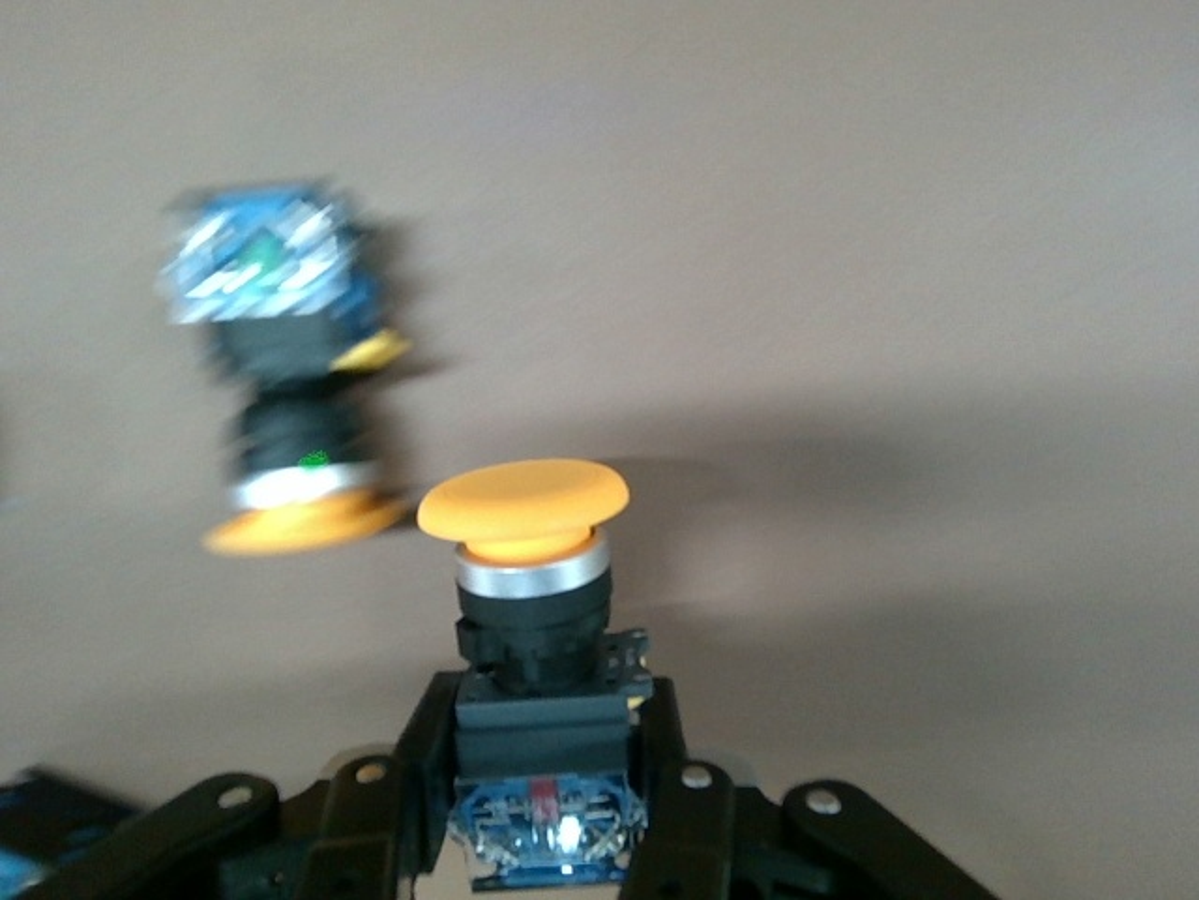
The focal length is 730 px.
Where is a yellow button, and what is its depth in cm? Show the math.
Location: (518, 514)
Edges: (423, 528), (628, 498)
Size in the image = √((628 - 423)² + (528 - 498)²) = 207 px
Actual size ≈ 3.8 cm
Distance from the camera = focal length · actual size / size in the image = 730 · 3.8 / 207 = 13.4 cm
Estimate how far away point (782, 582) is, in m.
0.182
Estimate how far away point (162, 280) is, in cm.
18.0
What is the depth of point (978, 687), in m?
0.184
